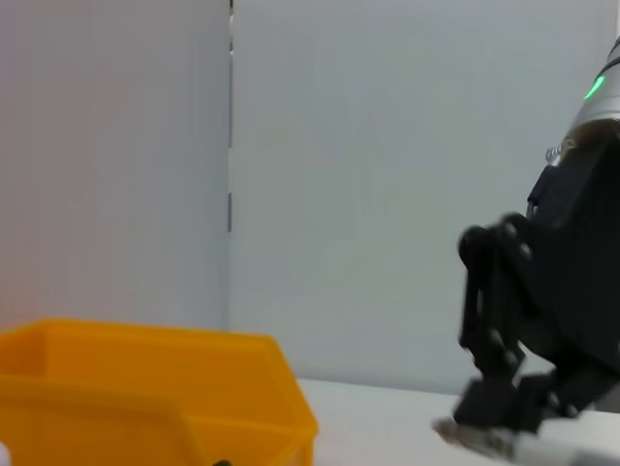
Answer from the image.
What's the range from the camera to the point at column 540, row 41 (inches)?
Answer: Around 30.3 in.
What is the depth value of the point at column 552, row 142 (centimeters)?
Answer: Approximately 77.8 cm.
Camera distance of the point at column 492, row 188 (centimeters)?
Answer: I'd estimate 80.0 cm.
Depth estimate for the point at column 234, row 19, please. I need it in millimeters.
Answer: Roughly 857 mm.
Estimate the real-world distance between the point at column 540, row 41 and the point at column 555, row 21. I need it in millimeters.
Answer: About 23 mm, straight-line.
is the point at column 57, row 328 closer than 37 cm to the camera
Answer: No
